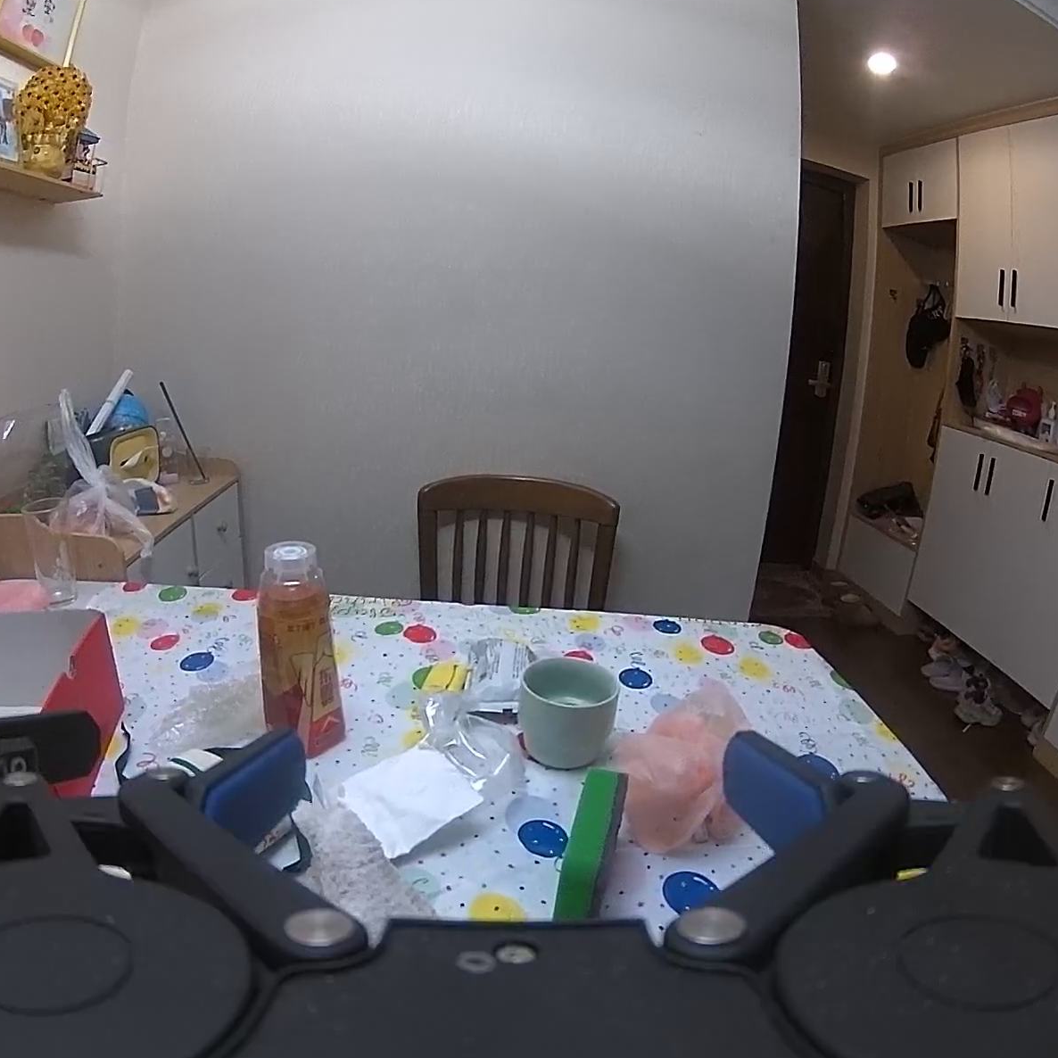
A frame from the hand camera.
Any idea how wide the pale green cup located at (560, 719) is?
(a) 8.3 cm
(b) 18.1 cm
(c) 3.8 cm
a
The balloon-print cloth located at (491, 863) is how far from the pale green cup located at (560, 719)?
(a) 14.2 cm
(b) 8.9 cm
a
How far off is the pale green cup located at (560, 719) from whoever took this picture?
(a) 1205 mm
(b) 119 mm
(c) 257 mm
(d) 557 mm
d
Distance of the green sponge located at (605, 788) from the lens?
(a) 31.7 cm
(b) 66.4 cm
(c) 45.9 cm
c
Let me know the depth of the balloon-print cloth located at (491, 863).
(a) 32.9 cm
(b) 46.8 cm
b
